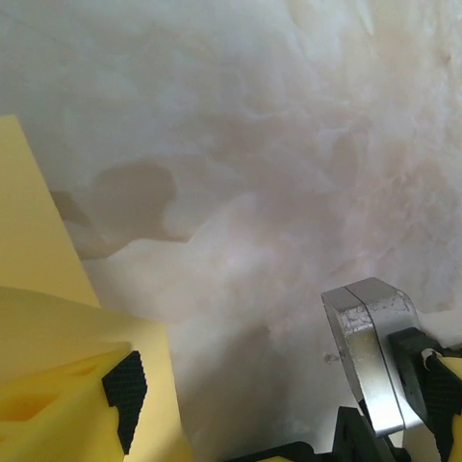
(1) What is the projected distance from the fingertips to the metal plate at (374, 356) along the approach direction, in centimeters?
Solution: 1.3 cm.
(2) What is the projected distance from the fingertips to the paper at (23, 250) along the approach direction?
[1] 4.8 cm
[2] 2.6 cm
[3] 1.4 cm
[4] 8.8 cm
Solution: 3
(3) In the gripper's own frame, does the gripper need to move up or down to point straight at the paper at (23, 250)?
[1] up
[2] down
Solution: 1
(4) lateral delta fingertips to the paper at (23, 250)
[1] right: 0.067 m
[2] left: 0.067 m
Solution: 2
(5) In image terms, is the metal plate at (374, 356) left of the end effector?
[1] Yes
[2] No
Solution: 2
